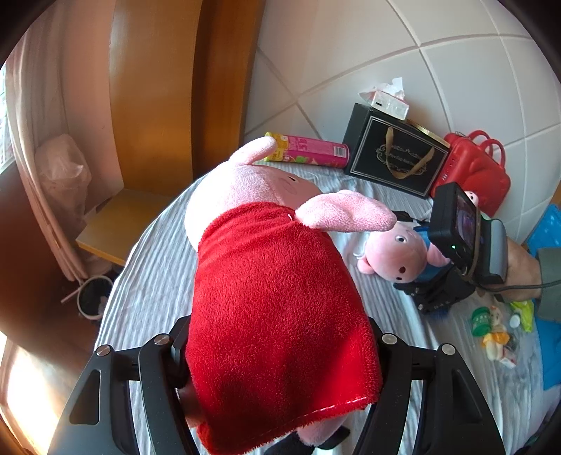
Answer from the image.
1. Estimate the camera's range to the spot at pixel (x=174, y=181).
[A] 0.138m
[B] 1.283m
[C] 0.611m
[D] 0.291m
C
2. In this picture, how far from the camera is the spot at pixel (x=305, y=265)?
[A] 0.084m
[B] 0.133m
A
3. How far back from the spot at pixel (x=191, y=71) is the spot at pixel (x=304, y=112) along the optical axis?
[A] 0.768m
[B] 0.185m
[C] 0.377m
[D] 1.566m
B
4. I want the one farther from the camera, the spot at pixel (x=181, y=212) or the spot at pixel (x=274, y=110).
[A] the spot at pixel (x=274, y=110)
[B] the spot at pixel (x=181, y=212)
A
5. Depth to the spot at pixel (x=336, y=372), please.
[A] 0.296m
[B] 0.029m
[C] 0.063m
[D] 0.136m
C
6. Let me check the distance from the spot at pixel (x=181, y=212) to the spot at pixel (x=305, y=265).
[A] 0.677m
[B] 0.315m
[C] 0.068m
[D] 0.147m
B
